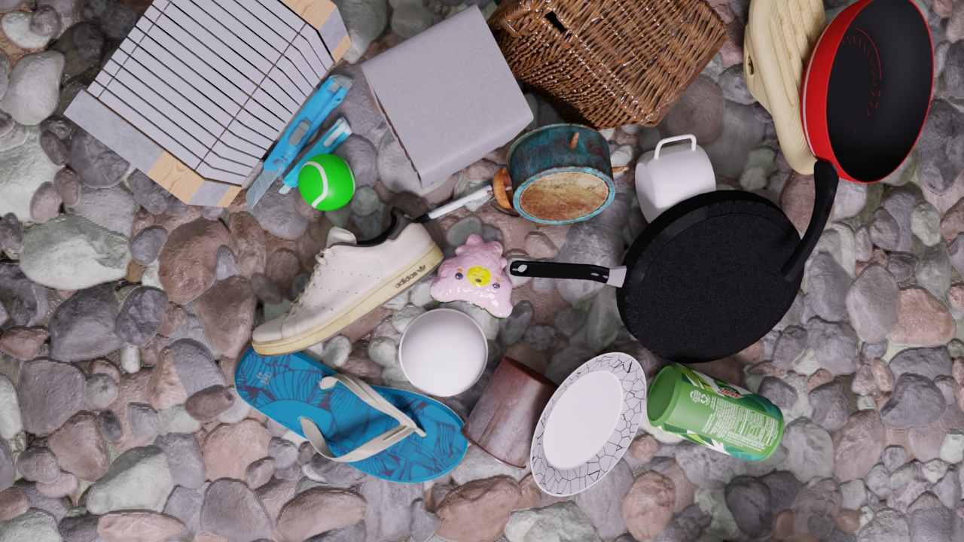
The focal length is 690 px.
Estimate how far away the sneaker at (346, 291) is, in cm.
79.2
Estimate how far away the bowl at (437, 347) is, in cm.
83.6
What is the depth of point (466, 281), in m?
0.802
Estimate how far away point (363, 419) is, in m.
0.795
